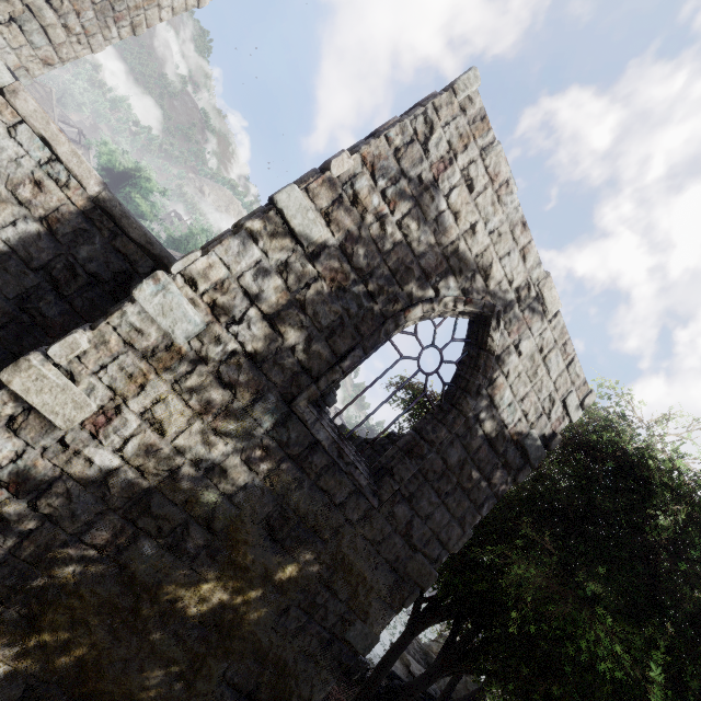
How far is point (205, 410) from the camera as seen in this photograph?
390 centimetres

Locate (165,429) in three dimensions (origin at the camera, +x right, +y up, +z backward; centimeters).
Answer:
(-198, -85, -377)

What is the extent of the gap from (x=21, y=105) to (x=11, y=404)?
10.7 ft

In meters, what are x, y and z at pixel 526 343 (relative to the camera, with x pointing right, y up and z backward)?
(2.93, 0.12, -5.84)

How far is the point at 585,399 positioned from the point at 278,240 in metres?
6.36

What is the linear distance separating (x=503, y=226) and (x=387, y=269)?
6.87ft

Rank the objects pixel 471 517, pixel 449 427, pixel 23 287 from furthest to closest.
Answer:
pixel 471 517, pixel 449 427, pixel 23 287

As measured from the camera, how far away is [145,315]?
3.52m

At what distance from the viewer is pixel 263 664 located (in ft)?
15.5

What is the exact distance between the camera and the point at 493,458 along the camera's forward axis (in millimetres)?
5949

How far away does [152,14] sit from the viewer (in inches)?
302

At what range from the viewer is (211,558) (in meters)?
4.20

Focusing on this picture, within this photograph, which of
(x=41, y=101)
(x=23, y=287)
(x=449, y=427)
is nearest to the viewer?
(x=23, y=287)

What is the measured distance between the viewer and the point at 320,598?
195 inches

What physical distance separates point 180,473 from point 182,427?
535mm

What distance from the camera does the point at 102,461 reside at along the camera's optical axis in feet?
11.7

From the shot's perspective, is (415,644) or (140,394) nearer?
(140,394)

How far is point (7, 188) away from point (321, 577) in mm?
6103

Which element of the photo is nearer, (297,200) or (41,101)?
(297,200)

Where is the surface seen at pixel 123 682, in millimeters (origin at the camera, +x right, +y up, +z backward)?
(-2591, -3790, -3996)

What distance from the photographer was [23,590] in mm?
3457

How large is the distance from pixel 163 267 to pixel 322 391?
2.66m
